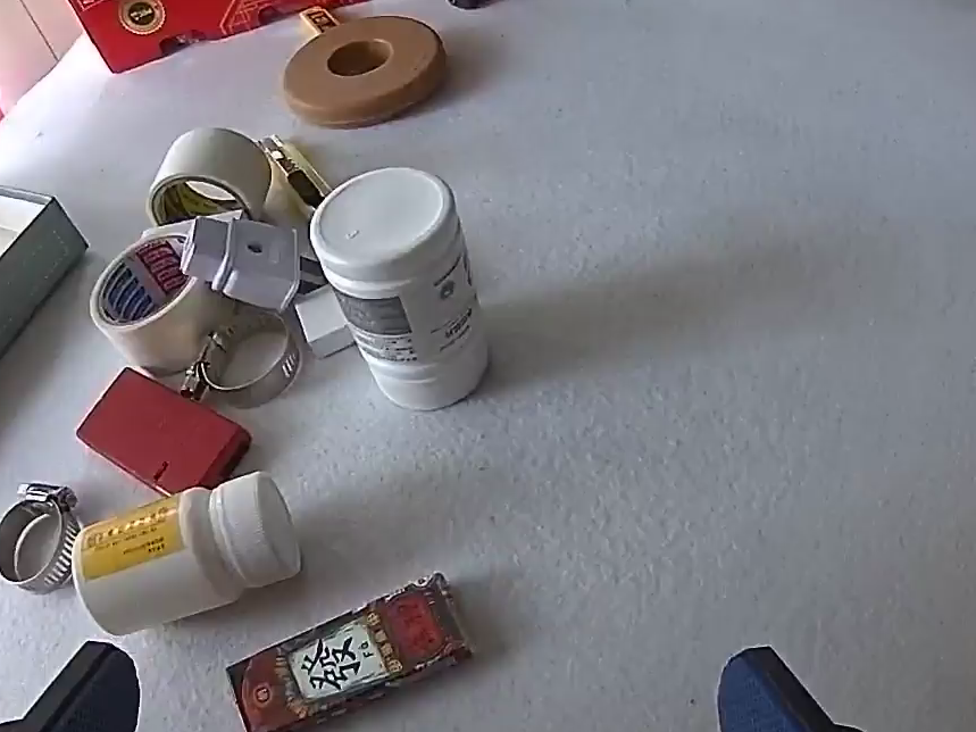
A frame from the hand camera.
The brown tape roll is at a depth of 33.1 cm.
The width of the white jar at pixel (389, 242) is 3.6 cm.
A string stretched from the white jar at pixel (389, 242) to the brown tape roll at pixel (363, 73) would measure 21.9 cm.
